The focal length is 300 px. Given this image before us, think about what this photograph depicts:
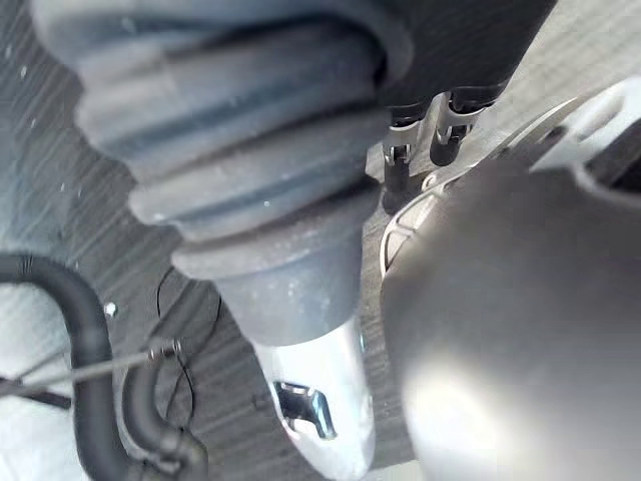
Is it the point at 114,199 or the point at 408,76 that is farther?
the point at 114,199

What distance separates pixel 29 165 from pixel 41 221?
0.585 ft

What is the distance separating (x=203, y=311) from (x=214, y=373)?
17.1 centimetres

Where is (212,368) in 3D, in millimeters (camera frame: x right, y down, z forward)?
(-268, 310, 811)

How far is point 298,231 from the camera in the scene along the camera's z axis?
5.2 cm

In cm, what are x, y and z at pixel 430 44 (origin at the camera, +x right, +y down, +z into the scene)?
(2.8, -5.0, 7.3)

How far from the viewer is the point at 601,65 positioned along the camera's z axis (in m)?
0.483

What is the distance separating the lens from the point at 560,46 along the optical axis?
497mm

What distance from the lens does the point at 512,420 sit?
5.6cm

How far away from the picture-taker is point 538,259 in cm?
6.4

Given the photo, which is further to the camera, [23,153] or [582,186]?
[23,153]

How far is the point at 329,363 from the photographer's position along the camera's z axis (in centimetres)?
6.5

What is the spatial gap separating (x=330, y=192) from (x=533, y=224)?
0.168 ft

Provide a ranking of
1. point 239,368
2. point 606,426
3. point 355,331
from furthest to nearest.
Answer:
point 239,368, point 355,331, point 606,426

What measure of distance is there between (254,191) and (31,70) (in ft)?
4.293

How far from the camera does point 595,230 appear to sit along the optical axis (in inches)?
2.40

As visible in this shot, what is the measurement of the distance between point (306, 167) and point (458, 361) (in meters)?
0.054

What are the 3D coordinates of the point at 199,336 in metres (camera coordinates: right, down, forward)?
(-0.303, 0.224, 0.811)

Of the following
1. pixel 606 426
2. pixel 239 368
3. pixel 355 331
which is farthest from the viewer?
pixel 239 368

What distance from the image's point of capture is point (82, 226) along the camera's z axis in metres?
0.900

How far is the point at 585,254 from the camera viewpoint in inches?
2.35

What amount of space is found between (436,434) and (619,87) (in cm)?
12.7

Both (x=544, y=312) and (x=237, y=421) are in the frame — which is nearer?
(x=544, y=312)
